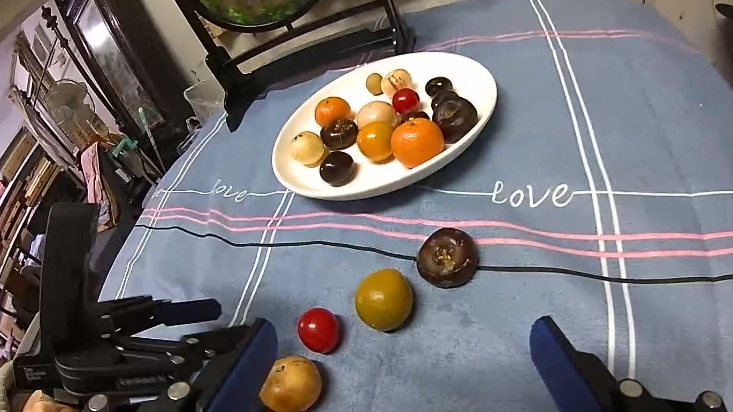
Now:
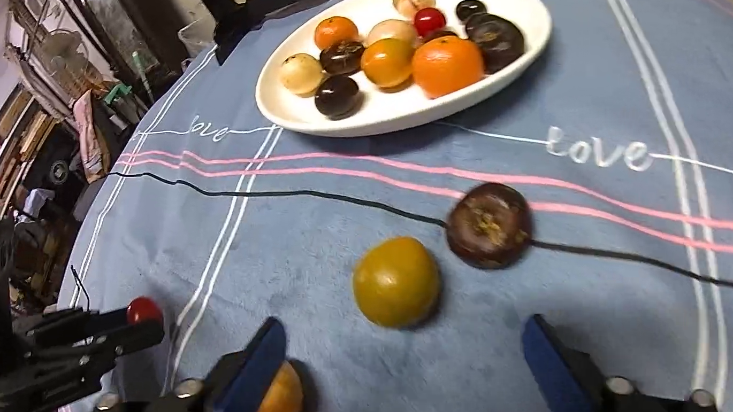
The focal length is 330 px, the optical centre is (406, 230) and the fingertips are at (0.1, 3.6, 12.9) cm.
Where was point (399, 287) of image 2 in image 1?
[384, 301]
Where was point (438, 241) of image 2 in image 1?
[412, 271]
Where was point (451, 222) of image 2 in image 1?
[419, 257]
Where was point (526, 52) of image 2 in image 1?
[477, 122]
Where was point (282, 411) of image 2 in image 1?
[306, 394]
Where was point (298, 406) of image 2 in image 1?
[318, 391]
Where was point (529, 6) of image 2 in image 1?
[483, 79]
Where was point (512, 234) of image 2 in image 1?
[461, 262]
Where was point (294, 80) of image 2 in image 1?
[302, 155]
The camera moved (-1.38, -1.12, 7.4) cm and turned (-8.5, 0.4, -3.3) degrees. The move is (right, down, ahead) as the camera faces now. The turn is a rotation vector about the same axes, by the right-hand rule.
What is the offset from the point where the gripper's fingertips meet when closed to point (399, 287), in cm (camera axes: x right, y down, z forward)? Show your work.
Match in image 1: (384, 301)
Lens distortion: small
With the camera's turn undone = (384, 301) rotated by (8.5, -0.4, 3.3) degrees = (380, 250)
Parallax in y = 250 - 287 = -37 px
Pixels from centre = 250 - 230 = 20 px
Depth = (focal length * move down - pixels from centre * move ahead) / parallax = (330 * (-1.12) - 20 * 7.4) / (-37) = (-369.6 - 148) / (-37) = -517.6 / (-37) = 14.0 cm
Right of the camera = (x - centre x) * depth / focal length = (399 - 406) * 14.0 / 330 = -0.3 cm
Down from the camera = (y - centre y) * depth / focal length = (287 - 230) * 14.0 / 330 = 2.4 cm
Offset = (right, down, depth) - fingertips = (-0.3, 2.4, 14.0) - (0.1, 3.6, 12.9) = (-0.4, -1.2, 1.1) cm
Between the fingers? maybe
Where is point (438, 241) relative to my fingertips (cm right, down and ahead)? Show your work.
Match in image 1: (412, 271)
Lens distortion: small
With the camera's turn undone = (412, 271) rotated by (8.5, -0.4, 3.3) degrees = (409, 222)
Parallax in x = 409 - 438 = -29 px
Pixels from centre = 409 - 406 = 3 px
Depth = (focal length * move right - pixels from centre * move ahead) / parallax = (330 * (-1.38) - 3 * 7.4) / (-29) = (-455.4 - 22.2) / (-29) = -477.6 / (-29) = 16.5 cm
Right of the camera = (x - centre x) * depth / focal length = (438 - 406) * 16.5 / 330 = 1.6 cm
Down from the camera = (y - centre y) * depth / focal length = (241 - 230) * 16.5 / 330 = 0.6 cm
Offset = (right, down, depth) - fingertips = (1.6, 0.6, 16.5) - (0.1, 3.6, 12.9) = (1.5, -3.0, 3.6) cm
Between the fingers? no
